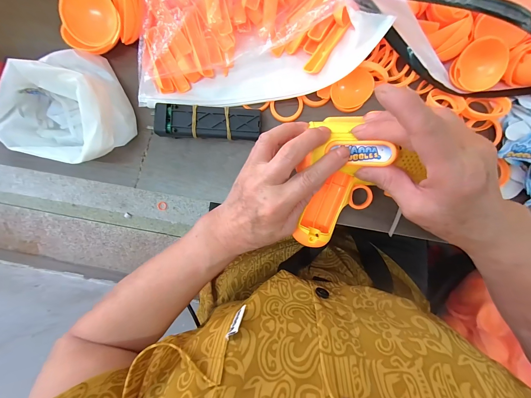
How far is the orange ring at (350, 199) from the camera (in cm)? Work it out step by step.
Edges: (360, 184), (360, 209)
Real span ≈ 2.4 cm
Span in the image = 209 − 184 = 25 px
Focal length ≈ 240 px
Distance from the camera = focal length × real span / span in the image = 240 × 2.4 / 25 = 23.0 cm
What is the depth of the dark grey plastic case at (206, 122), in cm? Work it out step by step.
Edges: (153, 120), (261, 126)
Real span ≈ 11.3 cm
Span in the image = √((261 − 153)² + (126 − 120)²) = 108 px
Distance from the camera = focal length × real span / span in the image = 240 × 11.3 / 108 = 25.1 cm
